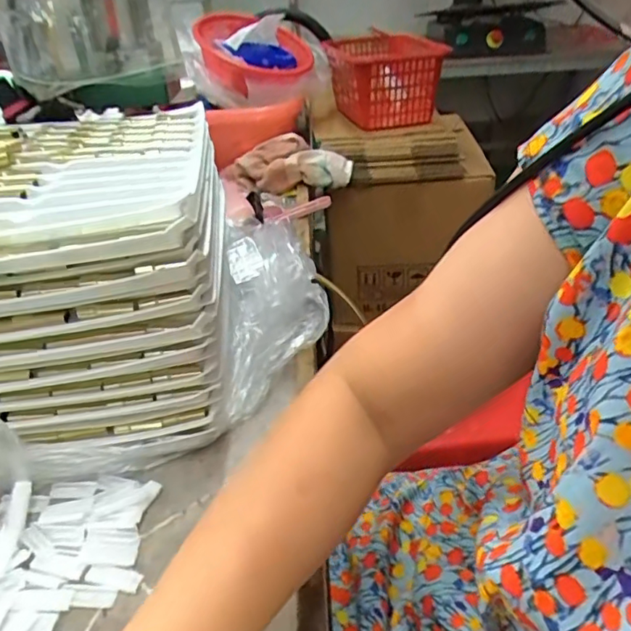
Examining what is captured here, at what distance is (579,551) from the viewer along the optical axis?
220 millimetres

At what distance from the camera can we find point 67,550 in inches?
16.25

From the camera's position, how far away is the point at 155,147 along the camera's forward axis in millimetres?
514

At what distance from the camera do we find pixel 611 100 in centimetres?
24.4

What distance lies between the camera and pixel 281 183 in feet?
3.078

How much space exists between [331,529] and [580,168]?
228 mm

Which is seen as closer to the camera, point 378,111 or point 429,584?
point 429,584

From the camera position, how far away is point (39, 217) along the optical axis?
0.403m

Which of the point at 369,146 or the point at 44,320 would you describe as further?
the point at 369,146

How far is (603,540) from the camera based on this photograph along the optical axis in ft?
0.705

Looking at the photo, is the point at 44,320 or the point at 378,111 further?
the point at 378,111

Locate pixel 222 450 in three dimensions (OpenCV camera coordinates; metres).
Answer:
(-0.086, 0.124, 0.502)

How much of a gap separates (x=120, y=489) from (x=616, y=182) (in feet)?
1.367

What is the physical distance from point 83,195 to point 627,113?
368mm

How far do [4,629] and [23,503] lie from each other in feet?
0.320

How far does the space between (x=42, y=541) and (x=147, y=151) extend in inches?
13.52

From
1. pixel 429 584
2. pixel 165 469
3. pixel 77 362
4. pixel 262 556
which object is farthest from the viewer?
pixel 165 469

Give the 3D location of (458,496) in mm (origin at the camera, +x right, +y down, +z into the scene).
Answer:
(117, 148, 447)

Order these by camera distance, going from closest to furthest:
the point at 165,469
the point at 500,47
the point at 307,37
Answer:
the point at 165,469 → the point at 307,37 → the point at 500,47

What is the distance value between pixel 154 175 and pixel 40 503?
28.9 cm

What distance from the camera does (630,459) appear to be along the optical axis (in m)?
0.210

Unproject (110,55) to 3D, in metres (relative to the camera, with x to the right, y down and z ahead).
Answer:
(-0.230, -0.291, 0.612)

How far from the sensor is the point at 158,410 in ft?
1.542
